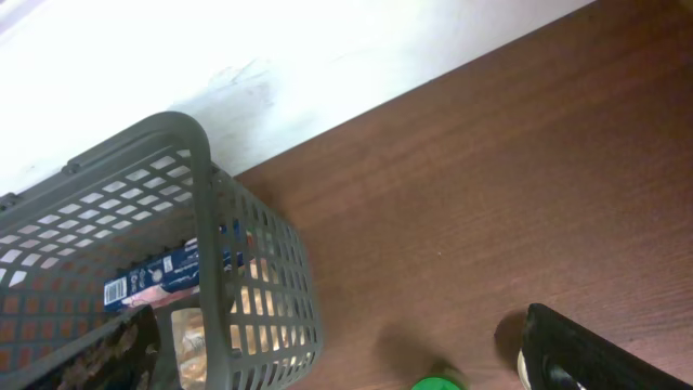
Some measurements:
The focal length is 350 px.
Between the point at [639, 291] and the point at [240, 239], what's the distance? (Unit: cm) Best guess: 43.0 cm.
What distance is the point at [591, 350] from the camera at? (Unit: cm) Estimated at 6.7 cm.
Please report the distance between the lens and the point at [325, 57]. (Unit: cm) Somewhere near 46.4 cm.
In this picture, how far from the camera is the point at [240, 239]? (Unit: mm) About 334 mm from the camera.
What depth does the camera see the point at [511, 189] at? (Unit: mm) That's 465 mm.
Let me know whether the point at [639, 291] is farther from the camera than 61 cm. No
